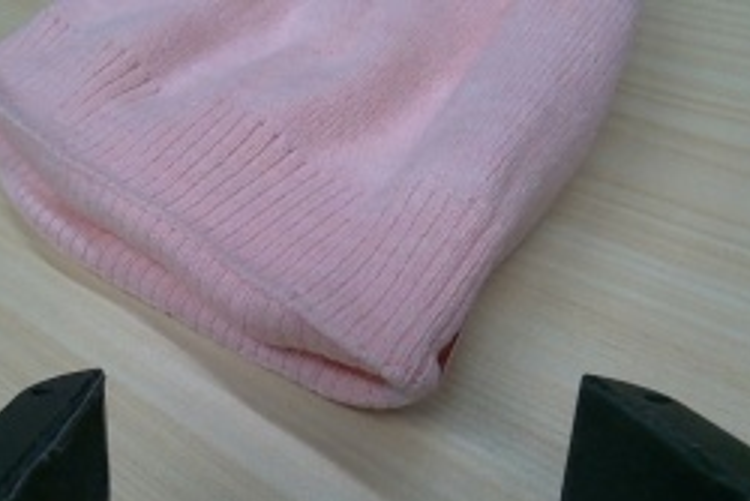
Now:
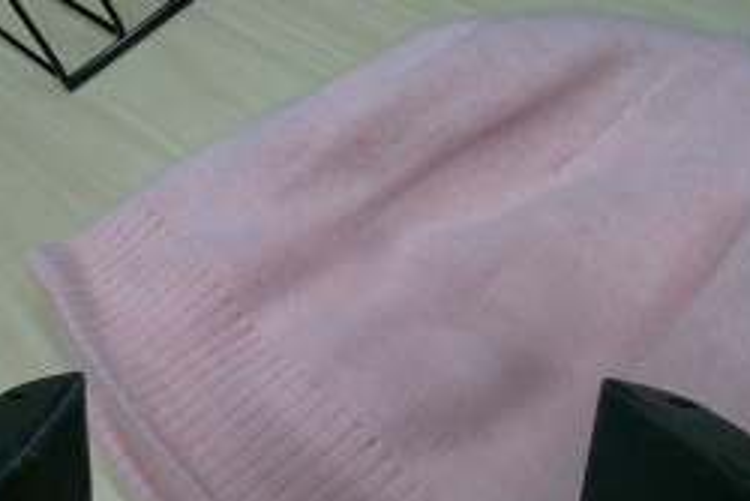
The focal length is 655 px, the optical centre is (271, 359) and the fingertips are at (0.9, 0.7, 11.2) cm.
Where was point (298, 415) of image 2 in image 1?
[206, 124]
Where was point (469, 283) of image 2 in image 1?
[351, 15]
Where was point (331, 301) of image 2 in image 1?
[230, 62]
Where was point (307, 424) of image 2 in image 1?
[215, 129]
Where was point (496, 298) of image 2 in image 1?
[376, 16]
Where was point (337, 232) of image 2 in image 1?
[230, 6]
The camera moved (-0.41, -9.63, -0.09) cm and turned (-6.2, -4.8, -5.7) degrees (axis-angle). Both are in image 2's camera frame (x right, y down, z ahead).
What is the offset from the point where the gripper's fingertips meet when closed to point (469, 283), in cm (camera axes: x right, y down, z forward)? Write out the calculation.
Match in image 1: (351, 15)
Lens distortion: small
Corrected for the turn = (351, 15) rotated by (6.2, 4.8, 5.7) degrees = (455, -74)
Disparity in y = -74 − 283 = -357 px
Pixels from centre = -74 − 359 = -433 px
Depth = (focal length × move down − pixels from centre × move ahead) / disparity = (655 × (-9.63) − (-433) × (-0.09)) / (-357) = (-6307.65 − 38.97) / (-357) = -6346.62 / (-357) = 17.8 cm
Right of the camera = (x − centre x) × depth / focal length = (469 − 271) × 17.8 / 655 = 5.4 cm
Down from the camera = (y − centre y) × depth / focal length = (283 − 359) × 17.8 / 655 = -2.1 cm
From the fingertips = (right, down, depth) − fingertips = (5.4, -2.1, 17.8) − (0.9, 0.7, 11.2) = (4.5, -2.8, 6.6) cm
Between the fingers? no
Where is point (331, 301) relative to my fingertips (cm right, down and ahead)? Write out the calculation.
Match in image 1: (230, 62)
Lens distortion: small
Corrected for the turn = (230, 62) rotated by (6.2, 4.8, 5.7) degrees = (319, -28)
Disparity in y = -28 − 301 = -329 px
Pixels from centre = -28 − 359 = -387 px
Depth = (focal length × move down − pixels from centre × move ahead) / disparity = (655 × (-9.63) − (-387) × (-0.09)) / (-329) = (-6307.65 − 34.83) / (-329) = -6342.48 / (-329) = 19.3 cm
Right of the camera = (x − centre x) × depth / focal length = (331 − 271) × 19.3 / 655 = 1.8 cm
Down from the camera = (y − centre y) × depth / focal length = (301 − 359) × 19.3 / 655 = -1.7 cm
From the fingertips = (right, down, depth) − fingertips = (1.8, -1.7, 19.3) − (0.9, 0.7, 11.2) = (0.9, -2.4, 8.1) cm
Between the fingers? no
